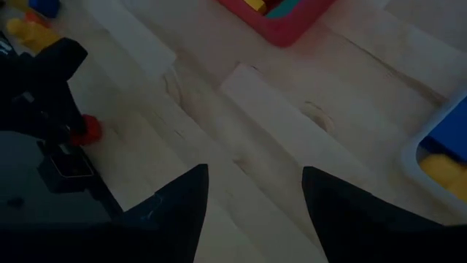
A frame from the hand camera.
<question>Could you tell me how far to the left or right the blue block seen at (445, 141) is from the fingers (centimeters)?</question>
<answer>15.4 cm right</answer>
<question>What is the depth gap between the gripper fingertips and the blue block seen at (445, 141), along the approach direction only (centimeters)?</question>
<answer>7.5 cm</answer>
